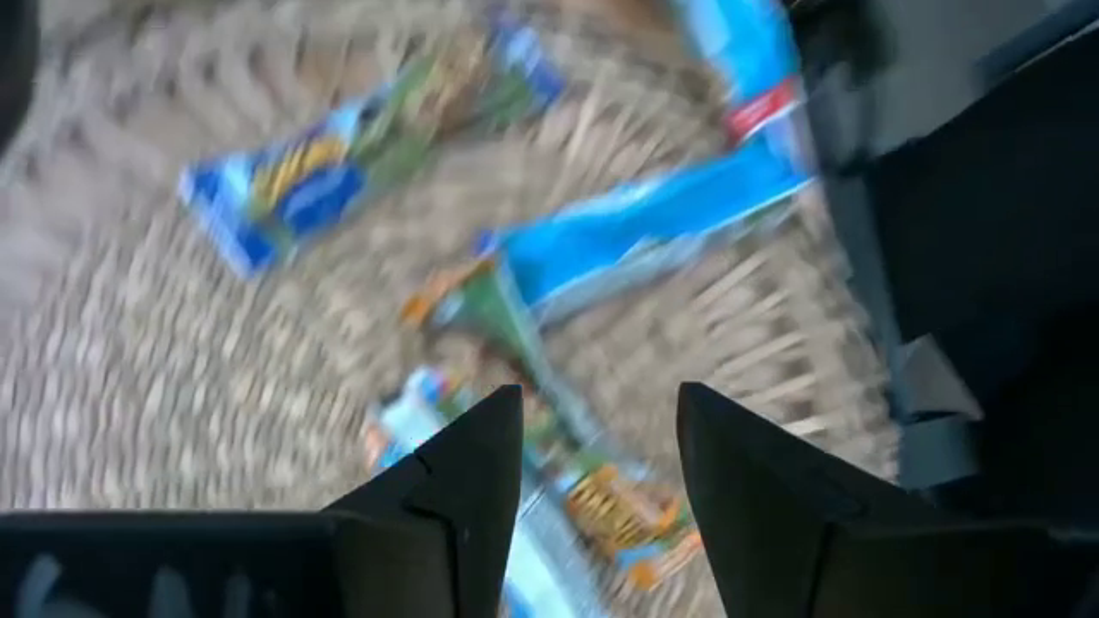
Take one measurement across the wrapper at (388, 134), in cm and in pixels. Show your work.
Physical span: about 15.1 cm
Opposite edges: (207, 227), (541, 57)
Span in the image = sqrt((541 - 207)^2 + (227 - 57)^2) = 375 px
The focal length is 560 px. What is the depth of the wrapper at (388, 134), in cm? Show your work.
Distance = focal length * physical span / span in the image = 560 * 15.1 / 375 = 22.5 cm
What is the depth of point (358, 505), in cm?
6.2
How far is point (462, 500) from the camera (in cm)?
6.5
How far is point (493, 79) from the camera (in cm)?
23.6
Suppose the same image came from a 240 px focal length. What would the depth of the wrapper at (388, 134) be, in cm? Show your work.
Distance = focal length * physical span / span in the image = 240 * 15.1 / 375 = 9.7 cm
